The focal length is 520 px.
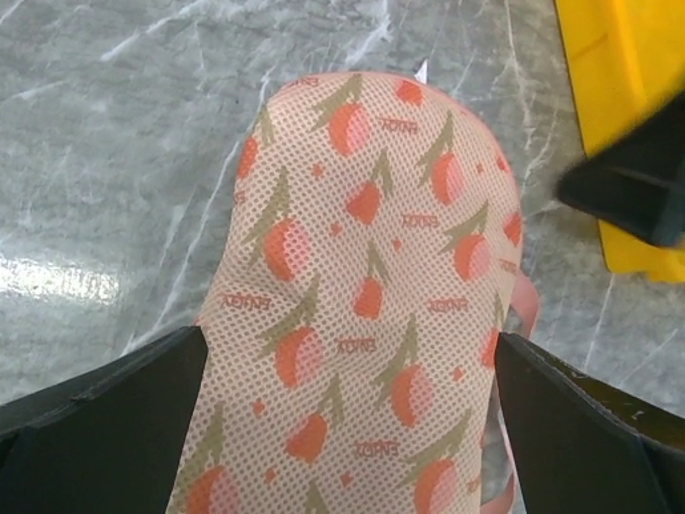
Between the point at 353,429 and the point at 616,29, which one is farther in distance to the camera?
the point at 616,29

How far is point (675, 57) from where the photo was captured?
47.8 cm

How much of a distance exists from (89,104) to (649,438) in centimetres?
28.5

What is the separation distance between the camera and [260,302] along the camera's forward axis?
24.0 centimetres

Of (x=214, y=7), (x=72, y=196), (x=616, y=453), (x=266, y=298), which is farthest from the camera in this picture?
(x=214, y=7)

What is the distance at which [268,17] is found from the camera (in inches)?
12.64

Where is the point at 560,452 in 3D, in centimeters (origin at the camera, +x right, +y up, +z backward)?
(4.2, -3.8, -9.7)

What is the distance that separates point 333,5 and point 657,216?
0.781 feet

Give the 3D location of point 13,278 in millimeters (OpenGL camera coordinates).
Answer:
(-151, -10, -246)

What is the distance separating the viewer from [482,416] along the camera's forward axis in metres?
0.264

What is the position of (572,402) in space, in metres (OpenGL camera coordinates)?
(0.042, -0.027, -0.092)

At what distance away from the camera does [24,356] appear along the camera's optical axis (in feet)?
0.792

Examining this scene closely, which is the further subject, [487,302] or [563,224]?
[563,224]

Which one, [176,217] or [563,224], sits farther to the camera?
[563,224]

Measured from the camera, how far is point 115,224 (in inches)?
10.50

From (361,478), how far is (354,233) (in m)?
0.120

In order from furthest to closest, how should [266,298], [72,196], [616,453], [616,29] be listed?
[616,29] > [72,196] > [266,298] > [616,453]

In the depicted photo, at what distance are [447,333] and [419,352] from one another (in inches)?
0.73

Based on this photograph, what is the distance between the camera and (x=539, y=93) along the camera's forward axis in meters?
0.401

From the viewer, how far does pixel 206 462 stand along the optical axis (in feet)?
0.720

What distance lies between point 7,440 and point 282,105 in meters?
0.217

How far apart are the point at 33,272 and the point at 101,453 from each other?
7.31 inches

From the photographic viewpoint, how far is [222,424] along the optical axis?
0.224m
